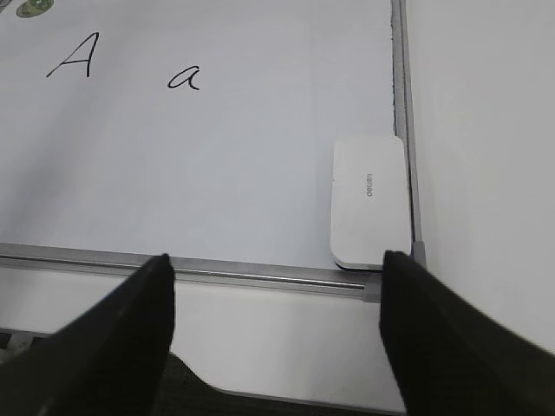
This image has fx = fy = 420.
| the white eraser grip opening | 62 mm. |
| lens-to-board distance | 455 mm. |
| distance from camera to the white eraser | 345 mm. |
